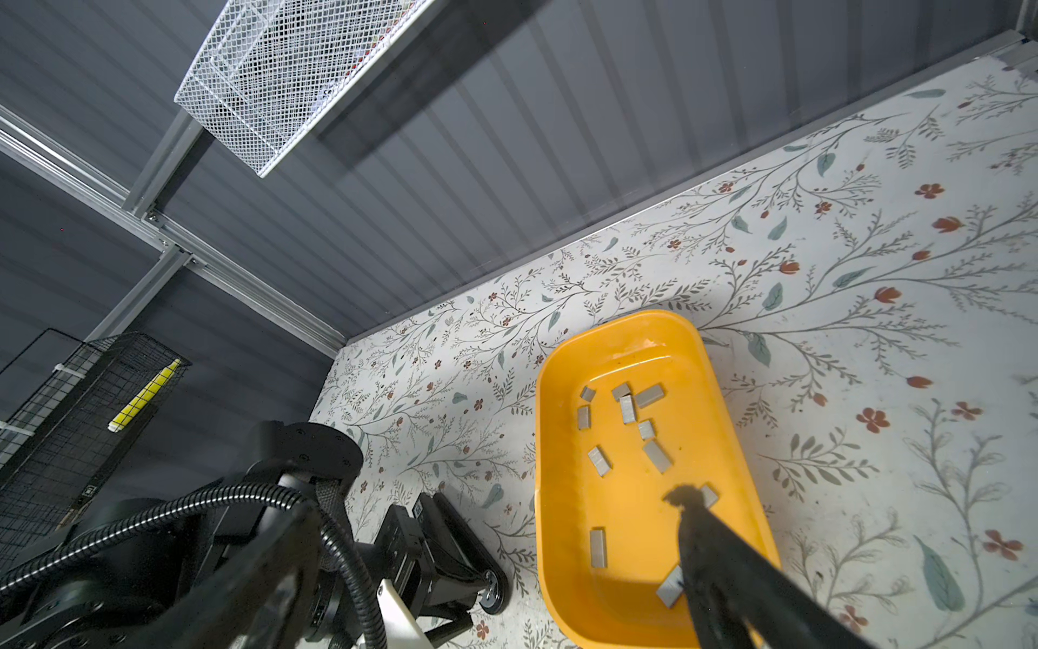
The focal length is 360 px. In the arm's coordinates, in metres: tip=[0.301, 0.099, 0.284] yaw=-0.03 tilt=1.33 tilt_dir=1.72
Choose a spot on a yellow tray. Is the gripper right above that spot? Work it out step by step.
Yellow tray: at (544, 449)
Where the gripper would land: (725, 644)
Gap right in the image ~ -0.093 m
Gap up in the image ~ 0.136 m
Image right, in the arm's axes = (cos(yaw), sin(yaw)) = (cos(-0.03), sin(-0.03)) = (1.000, -0.030)
Image up, in the arm's axes = (-sin(yaw), cos(yaw)) = (0.030, 1.000)
Move = gap right * image right + gap up * image up = -0.093 * (1.000, -0.030) + 0.136 * (0.030, 1.000) = (-0.089, 0.139) m
Target = tip + move = (0.301, 0.099) + (-0.089, 0.139) = (0.212, 0.238) m
Distance to move = sqrt((-0.089)**2 + 0.139**2) = 0.165 m
Lined up (within 0.02 m)? 0.165 >= 0.02, so no
